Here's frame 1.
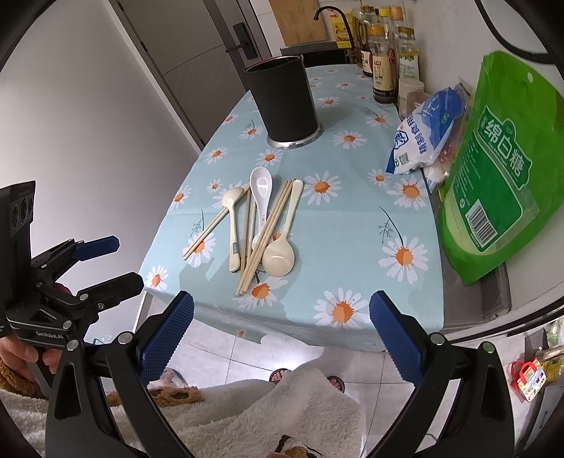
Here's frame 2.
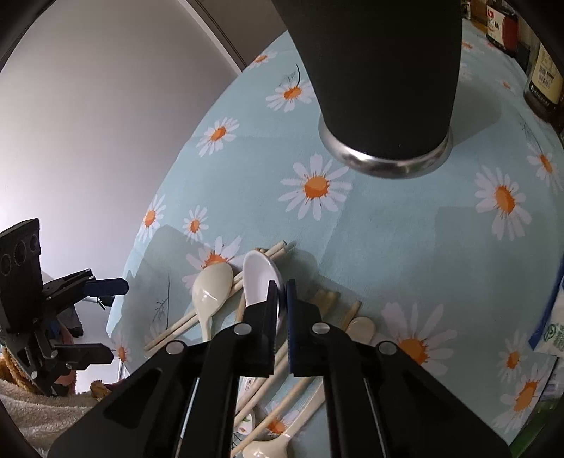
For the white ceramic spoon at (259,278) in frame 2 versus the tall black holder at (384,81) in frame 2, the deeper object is the white ceramic spoon.
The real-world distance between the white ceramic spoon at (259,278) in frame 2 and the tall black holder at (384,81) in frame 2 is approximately 13 centimetres.
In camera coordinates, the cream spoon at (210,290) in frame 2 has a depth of 15 centimetres.
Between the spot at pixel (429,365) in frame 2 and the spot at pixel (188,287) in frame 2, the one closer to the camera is the spot at pixel (429,365) in frame 2.
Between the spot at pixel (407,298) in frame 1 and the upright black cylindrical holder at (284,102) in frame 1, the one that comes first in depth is the spot at pixel (407,298) in frame 1.
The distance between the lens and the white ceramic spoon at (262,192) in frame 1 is 33 centimetres.
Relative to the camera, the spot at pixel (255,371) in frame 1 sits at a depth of 98 centimetres.
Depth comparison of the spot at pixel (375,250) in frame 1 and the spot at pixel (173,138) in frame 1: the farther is the spot at pixel (173,138) in frame 1.
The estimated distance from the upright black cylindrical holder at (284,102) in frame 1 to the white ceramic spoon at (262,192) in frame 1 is 16 centimetres.
